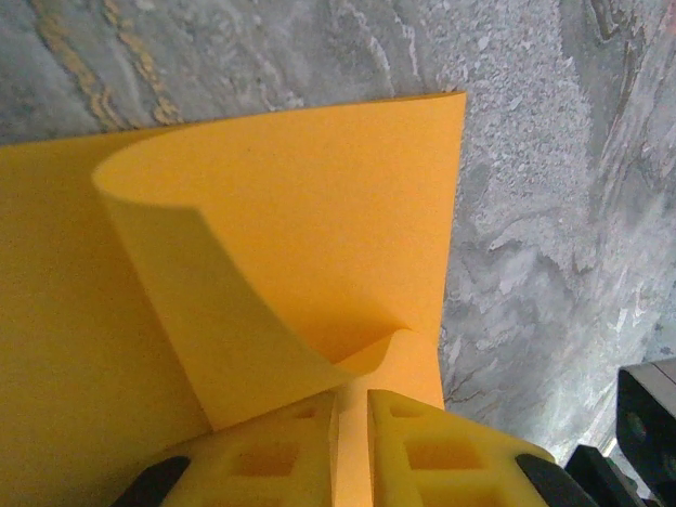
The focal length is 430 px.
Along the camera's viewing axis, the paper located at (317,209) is 7.1 cm out.
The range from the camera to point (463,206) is 10.5 cm.
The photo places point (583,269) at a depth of 19.8 cm.
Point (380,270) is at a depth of 8.8 cm.
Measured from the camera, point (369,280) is 8.6 cm away.
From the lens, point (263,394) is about 7.2 cm away.
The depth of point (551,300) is 18.0 cm.
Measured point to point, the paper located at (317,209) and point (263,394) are 3.3 cm apart.
